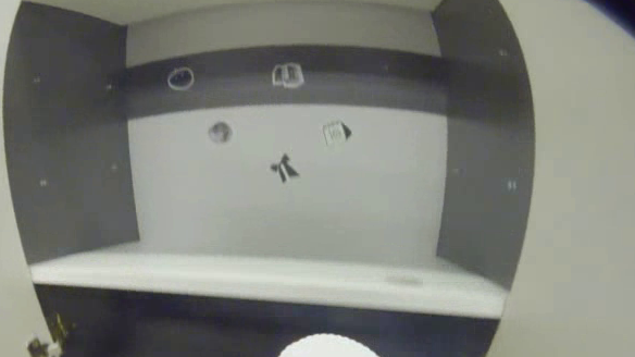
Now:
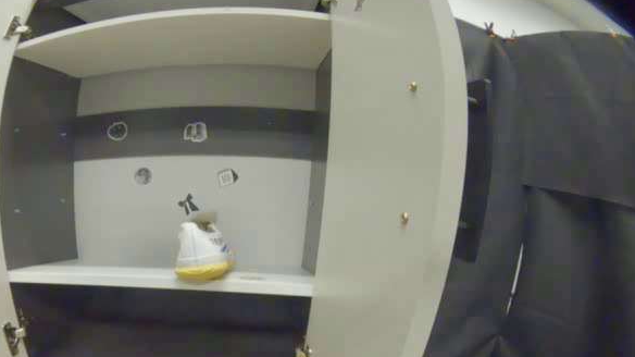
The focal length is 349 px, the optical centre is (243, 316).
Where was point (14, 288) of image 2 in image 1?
[41, 292]
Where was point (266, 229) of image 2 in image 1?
[392, 205]
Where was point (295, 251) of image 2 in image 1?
[431, 231]
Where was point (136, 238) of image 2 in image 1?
[216, 215]
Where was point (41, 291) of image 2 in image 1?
[83, 292]
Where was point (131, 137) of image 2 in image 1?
[199, 86]
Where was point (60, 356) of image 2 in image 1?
out of view
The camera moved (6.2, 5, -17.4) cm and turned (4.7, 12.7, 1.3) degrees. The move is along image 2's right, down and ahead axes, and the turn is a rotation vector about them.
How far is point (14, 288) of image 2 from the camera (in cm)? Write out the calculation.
In image 1: (41, 292)
Lens distortion: too large to triangulate
Depth ~ 47.6 cm
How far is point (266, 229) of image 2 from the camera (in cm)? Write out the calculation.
In image 1: (392, 205)
Lens distortion: too large to triangulate
Depth ~ 68.0 cm
